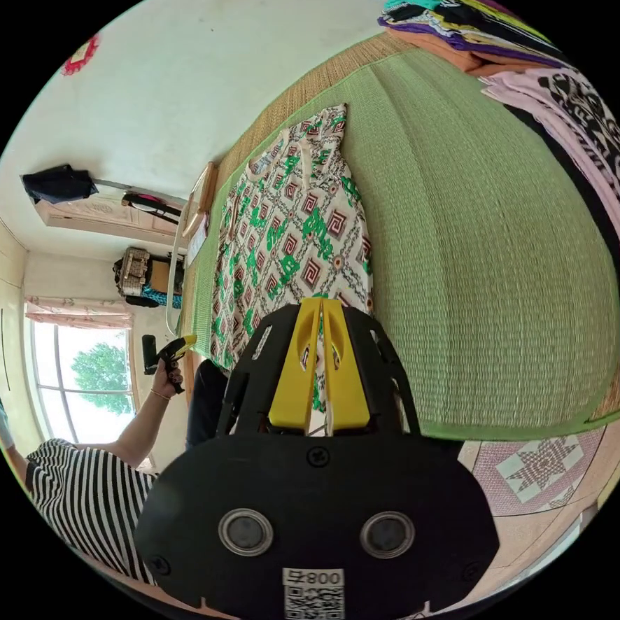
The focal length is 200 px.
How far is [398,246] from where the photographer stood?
0.703 ft

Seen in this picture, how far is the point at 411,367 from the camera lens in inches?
7.55

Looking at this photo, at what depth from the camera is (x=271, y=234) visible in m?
0.416

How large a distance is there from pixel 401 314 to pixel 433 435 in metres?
0.142

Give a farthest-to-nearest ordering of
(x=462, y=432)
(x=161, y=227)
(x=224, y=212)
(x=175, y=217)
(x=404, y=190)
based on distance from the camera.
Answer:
1. (x=161, y=227)
2. (x=175, y=217)
3. (x=224, y=212)
4. (x=404, y=190)
5. (x=462, y=432)

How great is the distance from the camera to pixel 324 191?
1.018 ft

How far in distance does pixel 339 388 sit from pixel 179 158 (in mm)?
1344

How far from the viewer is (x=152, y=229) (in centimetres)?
159.8

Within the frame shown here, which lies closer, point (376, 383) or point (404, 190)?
point (376, 383)

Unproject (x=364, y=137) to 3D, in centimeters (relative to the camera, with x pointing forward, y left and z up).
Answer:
(25.3, -8.9, 29.7)

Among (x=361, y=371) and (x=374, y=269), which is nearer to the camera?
(x=361, y=371)

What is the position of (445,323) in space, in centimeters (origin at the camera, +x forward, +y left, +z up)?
(17.0, -13.6, -1.4)

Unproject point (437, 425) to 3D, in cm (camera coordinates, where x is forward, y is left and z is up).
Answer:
(16.0, -13.2, -12.3)

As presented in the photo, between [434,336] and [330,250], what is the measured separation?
192 millimetres

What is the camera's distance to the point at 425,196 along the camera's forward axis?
0.610 ft

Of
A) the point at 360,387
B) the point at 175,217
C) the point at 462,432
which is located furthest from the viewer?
the point at 175,217

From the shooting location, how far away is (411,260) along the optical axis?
20.2 cm

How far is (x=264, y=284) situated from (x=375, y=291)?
25.4 centimetres

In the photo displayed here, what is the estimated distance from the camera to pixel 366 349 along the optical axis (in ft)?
0.274

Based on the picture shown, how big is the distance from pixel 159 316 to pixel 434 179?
334.0cm

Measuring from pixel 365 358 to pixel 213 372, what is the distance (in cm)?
60.9

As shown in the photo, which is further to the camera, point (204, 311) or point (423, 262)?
point (204, 311)

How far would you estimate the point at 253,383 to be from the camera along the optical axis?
0.072m
